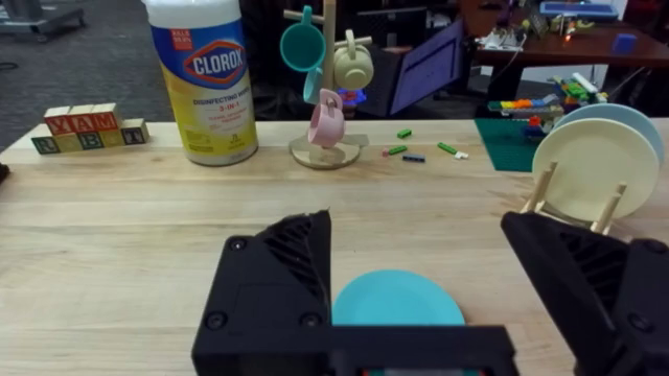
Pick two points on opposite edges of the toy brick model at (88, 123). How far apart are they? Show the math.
Actual size ≈ 6.8 cm
Opposite edges: (87, 104), (91, 149)
Size in the image = √((91 − 87)² + (149 − 104)²) = 45 px
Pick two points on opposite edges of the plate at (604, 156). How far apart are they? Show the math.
Actual size ≈ 10.5 cm
Opposite edges: (589, 119), (601, 214)
Size in the image = √((601 − 589)² + (214 − 119)²) = 96 px
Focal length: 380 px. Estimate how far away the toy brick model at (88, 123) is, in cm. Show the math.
Distance from the camera = focal length × actual size ÷ size in the image = 380 × 6.8 ÷ 45 = 57.4 cm
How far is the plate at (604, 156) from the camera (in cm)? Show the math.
Distance from the camera = focal length × actual size ÷ size in the image = 380 × 10.5 ÷ 96 = 41.6 cm
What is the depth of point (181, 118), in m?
0.51
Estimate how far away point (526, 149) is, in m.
0.57
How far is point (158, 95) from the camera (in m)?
2.74
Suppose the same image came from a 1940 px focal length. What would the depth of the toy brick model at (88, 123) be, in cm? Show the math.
Distance from the camera = focal length × actual size ÷ size in the image = 1940 × 6.8 ÷ 45 = 293.2 cm
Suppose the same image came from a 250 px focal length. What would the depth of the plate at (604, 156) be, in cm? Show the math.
Distance from the camera = focal length × actual size ÷ size in the image = 250 × 10.5 ÷ 96 = 27.3 cm
